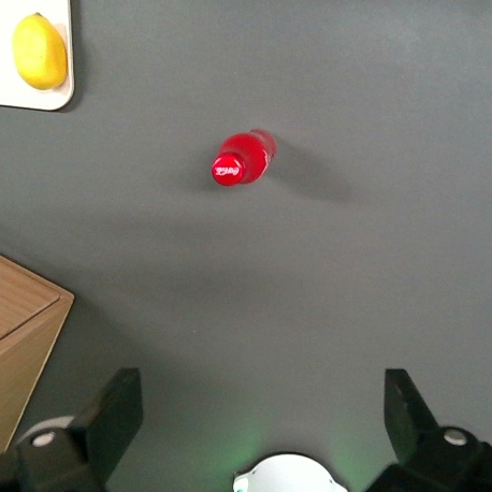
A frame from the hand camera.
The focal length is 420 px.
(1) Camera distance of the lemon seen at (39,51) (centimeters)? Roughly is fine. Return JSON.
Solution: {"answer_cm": 47}
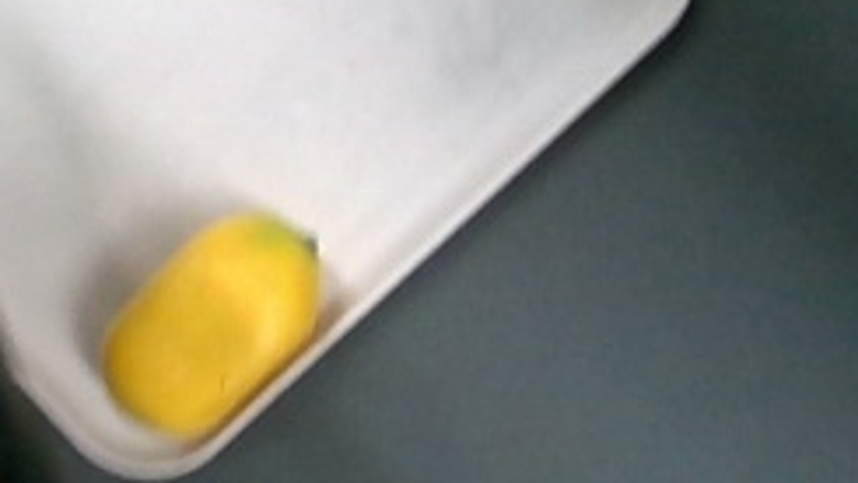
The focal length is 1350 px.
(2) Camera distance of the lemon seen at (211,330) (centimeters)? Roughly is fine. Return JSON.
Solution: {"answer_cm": 42}
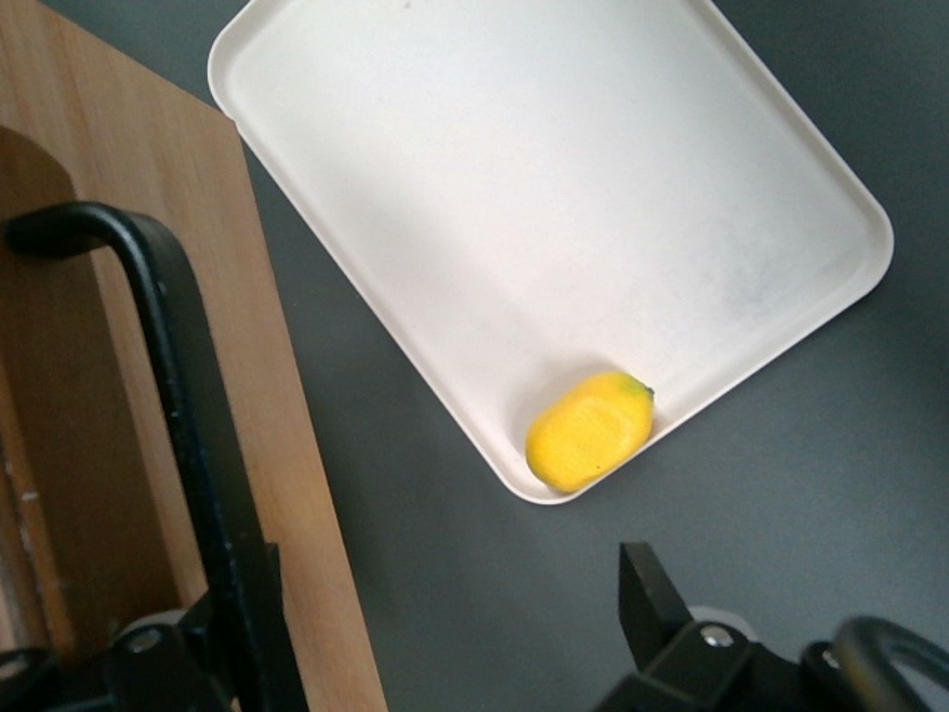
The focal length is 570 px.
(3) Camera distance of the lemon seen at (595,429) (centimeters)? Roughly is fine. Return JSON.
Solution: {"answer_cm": 32}
